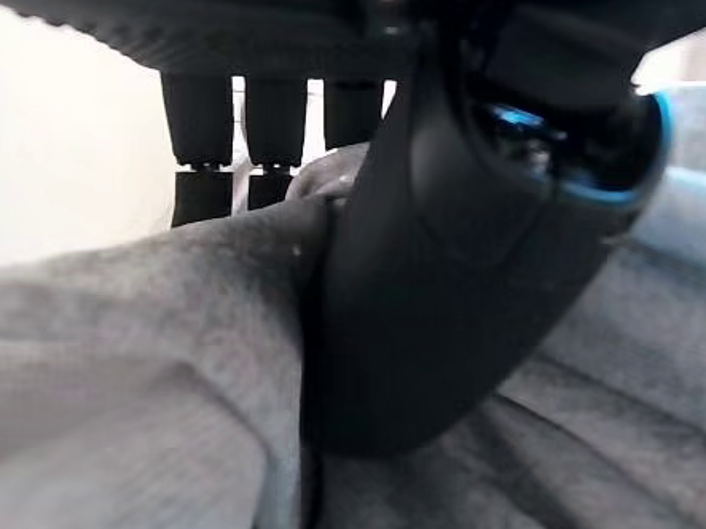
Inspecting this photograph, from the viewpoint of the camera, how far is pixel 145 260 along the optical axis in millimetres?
64

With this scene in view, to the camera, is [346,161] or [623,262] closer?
[623,262]

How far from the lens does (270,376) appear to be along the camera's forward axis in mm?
65

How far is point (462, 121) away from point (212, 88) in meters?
0.09

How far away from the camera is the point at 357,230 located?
0.07m

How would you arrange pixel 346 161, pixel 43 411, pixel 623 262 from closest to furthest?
1. pixel 43 411
2. pixel 623 262
3. pixel 346 161

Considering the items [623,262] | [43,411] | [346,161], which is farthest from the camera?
[346,161]

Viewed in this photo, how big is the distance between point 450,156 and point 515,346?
0.03m

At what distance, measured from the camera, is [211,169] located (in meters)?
0.14

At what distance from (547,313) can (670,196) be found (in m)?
0.03

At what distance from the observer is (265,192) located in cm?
14.3

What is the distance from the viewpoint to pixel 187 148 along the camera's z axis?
13.4cm

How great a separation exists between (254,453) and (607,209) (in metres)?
0.05

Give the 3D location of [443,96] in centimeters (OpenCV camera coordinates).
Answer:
(1.0, -1.8, 5.2)

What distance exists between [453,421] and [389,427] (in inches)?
0.39

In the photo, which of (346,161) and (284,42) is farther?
(346,161)

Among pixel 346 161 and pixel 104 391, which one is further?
pixel 346 161

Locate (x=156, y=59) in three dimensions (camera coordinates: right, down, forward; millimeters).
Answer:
(-31, -32, 72)

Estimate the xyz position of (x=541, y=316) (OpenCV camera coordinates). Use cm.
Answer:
(2.5, 0.7, 6.6)

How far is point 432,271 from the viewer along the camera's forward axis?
63 millimetres

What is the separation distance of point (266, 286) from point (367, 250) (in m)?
0.02

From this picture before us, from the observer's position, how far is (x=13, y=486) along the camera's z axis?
0.04 metres

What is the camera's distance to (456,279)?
6.3 cm
